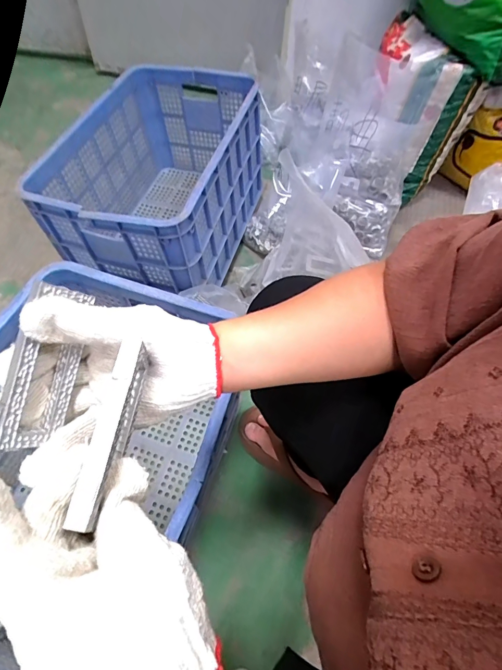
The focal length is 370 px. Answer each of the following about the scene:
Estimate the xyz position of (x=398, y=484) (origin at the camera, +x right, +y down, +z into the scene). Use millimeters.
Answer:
(84, 85, 210)

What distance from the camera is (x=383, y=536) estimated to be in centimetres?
19.7

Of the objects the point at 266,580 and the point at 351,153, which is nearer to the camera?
the point at 266,580

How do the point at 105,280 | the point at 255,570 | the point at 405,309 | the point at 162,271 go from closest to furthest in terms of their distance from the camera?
the point at 405,309 → the point at 105,280 → the point at 255,570 → the point at 162,271

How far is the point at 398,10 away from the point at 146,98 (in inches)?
23.91

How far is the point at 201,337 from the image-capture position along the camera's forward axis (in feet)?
0.939

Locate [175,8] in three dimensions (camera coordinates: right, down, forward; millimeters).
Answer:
(-228, -985, 1108)

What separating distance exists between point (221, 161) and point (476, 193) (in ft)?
1.904

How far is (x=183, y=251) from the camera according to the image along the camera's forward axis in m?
0.672

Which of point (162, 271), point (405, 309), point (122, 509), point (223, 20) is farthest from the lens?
point (223, 20)

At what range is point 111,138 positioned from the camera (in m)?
0.869

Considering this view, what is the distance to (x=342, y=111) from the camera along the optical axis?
2.987 feet

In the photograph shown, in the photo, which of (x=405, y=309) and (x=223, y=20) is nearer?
(x=405, y=309)

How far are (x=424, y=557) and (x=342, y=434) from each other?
19.1 cm

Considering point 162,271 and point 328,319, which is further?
point 162,271

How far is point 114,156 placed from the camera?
0.900 metres

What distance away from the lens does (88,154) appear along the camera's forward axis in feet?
2.665

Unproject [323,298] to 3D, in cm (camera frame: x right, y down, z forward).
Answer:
(6.1, -3.1, 30.9)

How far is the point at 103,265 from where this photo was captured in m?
0.769

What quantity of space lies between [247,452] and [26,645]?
1.914ft

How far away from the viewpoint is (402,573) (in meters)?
0.177

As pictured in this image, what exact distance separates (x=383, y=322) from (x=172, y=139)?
956mm

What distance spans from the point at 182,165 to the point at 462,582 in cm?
114.2
